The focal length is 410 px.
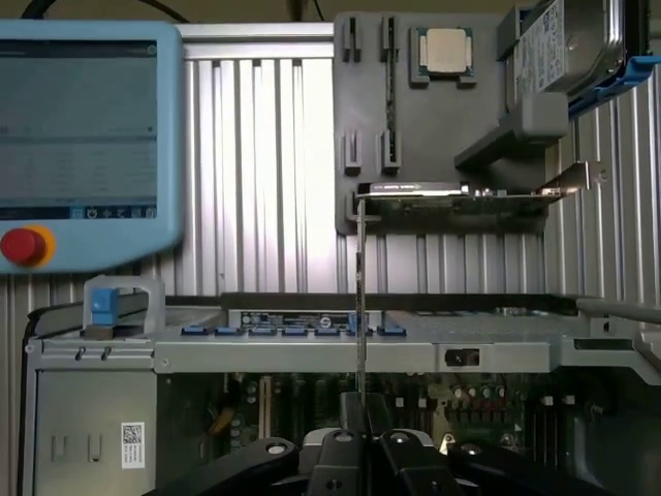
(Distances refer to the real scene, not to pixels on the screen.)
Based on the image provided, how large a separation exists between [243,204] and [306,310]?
0.394 ft

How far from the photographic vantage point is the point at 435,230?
39.9 cm

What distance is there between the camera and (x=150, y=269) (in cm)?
39.2

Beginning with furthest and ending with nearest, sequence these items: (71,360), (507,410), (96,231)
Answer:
1. (507,410)
2. (96,231)
3. (71,360)

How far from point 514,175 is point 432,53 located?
0.142 m

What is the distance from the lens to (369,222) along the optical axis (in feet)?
1.239

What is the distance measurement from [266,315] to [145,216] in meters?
0.141

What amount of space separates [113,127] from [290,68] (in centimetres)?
17.6

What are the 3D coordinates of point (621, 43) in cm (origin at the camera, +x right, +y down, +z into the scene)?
(18.2, -13.1, 25.1)

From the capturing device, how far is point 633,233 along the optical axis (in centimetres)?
40.6

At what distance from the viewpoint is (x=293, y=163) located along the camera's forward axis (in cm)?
40.0

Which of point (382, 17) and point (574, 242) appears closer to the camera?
point (382, 17)

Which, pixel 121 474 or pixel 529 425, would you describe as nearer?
pixel 121 474

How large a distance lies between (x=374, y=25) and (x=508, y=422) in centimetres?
40.0

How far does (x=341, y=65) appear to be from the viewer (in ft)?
1.296

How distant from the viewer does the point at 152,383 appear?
227 millimetres

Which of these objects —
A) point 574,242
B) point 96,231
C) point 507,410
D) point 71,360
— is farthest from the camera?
point 574,242

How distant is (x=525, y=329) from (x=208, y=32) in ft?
1.281

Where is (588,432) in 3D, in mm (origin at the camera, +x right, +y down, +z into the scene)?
(236, 164, 367)

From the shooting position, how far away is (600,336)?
0.806 feet

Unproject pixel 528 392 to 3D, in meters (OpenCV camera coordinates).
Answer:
(0.186, 0.131, 0.378)

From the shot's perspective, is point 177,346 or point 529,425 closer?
point 177,346

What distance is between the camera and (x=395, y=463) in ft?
0.286
